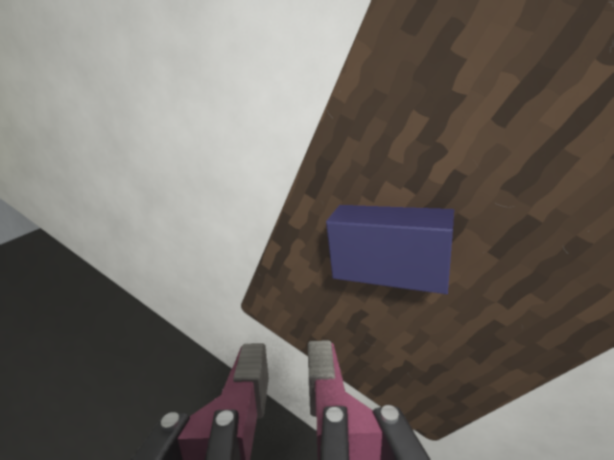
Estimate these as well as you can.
(1) Estimate the true distance between the block located at (391, 246) and the surface at (223, 73). Roughly is fine. Say it as you would aloud.
Solution: one hundred eighty-six millimetres
(2) If you measured straight from the surface at (74, 274) to the surface at (561, 298) with a ruler, what would you get? Roughly is fine. Say it as you would aloud.
Solution: seven hundred eighty-seven millimetres
(3) Distance from camera: which is greater, the surface at (74, 274) or the block located at (391, 246)?
Solution: the surface at (74, 274)
